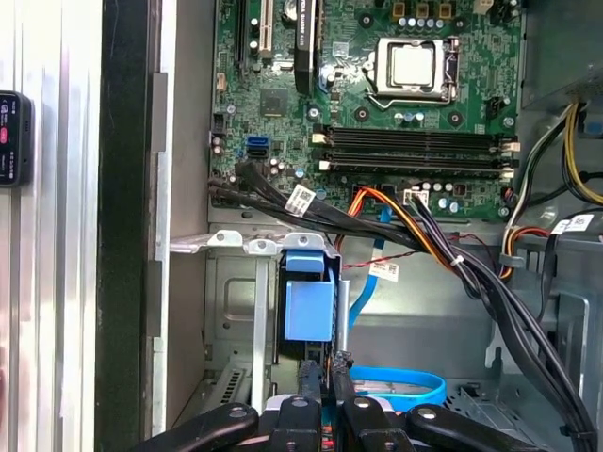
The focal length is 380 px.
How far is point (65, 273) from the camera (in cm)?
32.3
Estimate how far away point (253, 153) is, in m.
0.293
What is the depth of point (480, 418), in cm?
27.2
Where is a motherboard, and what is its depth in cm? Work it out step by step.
Pixel: (388, 96)
Endpoints: (213, 107), (516, 110)
Apparent size = √((516 − 213)² + (110 − 107)²) = 303 px
Physical size ≈ 24.3 cm
Distance from the camera = focal length × physical size / apparent size = 380 × 24.3 / 303 = 30.5 cm
